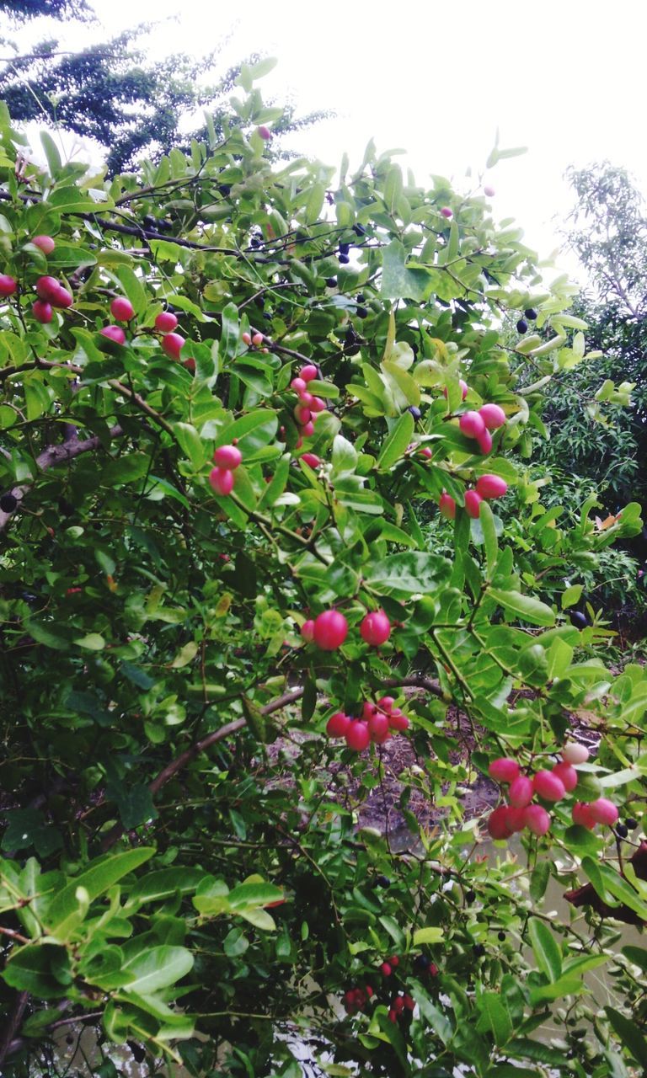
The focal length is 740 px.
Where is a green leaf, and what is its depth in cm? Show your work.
Location: (545, 950)
Edges: (534, 917), (557, 980)
Span in the image = sqrt((557 - 534)^2 + (980 - 917)^2) = 67 px
Real span: about 4.4 cm
Distance from the camera = focal length * real span / span in the image = 740 * 4.4 / 67 = 48.6 cm
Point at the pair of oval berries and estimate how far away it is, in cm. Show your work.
Location: (339, 630)
Edges: (301, 632), (389, 627)
Span in the image = sqrt((389 - 301)^2 + (632 - 627)^2) = 88 px
Real span: about 5.3 cm
Distance from the camera = focal length * real span / span in the image = 740 * 5.3 / 88 = 44.6 cm
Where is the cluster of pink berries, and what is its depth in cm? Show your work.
Location: (545, 792)
Edges: (494, 809), (612, 801)
Span in the image = sqrt((612 - 494)^2 + (809 - 801)^2) = 118 px
Real span: about 7.5 cm
Distance from the camera = focal length * real span / span in the image = 740 * 7.5 / 118 = 47.0 cm
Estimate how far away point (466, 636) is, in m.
0.530
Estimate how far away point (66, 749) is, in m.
0.652
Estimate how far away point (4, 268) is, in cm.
59.6
